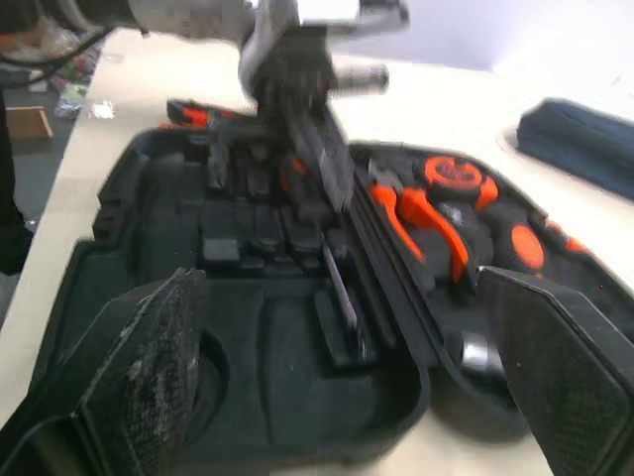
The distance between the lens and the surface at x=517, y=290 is 83 millimetres.
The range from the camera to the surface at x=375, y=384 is 156 millimetres.
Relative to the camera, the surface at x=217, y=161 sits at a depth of 263 millimetres.
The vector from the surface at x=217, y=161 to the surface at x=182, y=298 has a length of 196 millimetres.
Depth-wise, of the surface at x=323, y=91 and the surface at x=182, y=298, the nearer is the surface at x=182, y=298.
